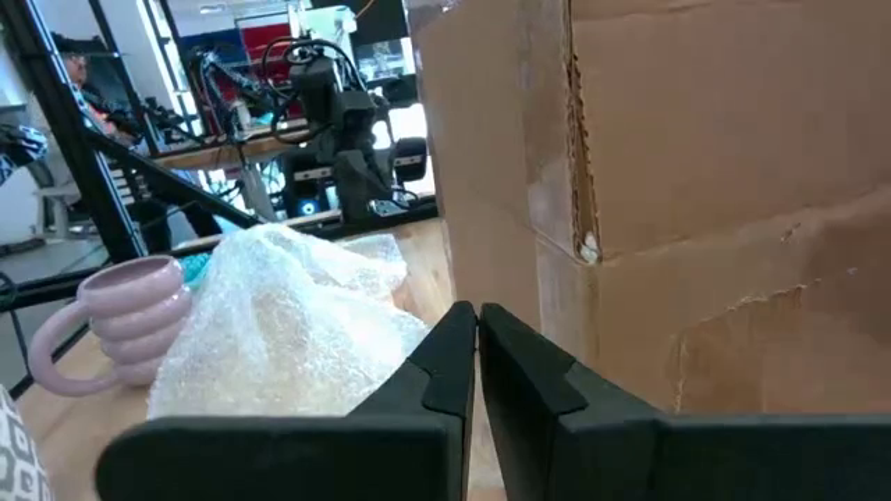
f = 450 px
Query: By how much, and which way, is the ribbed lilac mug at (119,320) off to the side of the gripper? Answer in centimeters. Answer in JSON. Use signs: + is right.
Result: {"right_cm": -29.6}
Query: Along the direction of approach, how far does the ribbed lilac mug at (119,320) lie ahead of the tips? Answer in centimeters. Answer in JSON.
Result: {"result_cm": 24.8}
